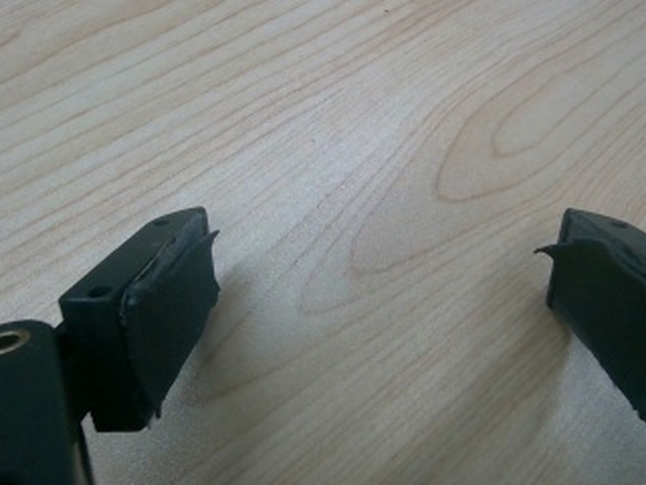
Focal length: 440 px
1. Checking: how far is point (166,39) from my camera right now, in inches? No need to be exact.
About 5 in.
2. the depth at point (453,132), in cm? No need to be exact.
About 12 cm.
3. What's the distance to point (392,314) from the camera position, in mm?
About 100 mm.
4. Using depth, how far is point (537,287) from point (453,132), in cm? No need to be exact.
About 5 cm.
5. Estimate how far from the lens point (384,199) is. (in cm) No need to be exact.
About 11 cm.
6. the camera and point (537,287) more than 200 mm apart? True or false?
False.
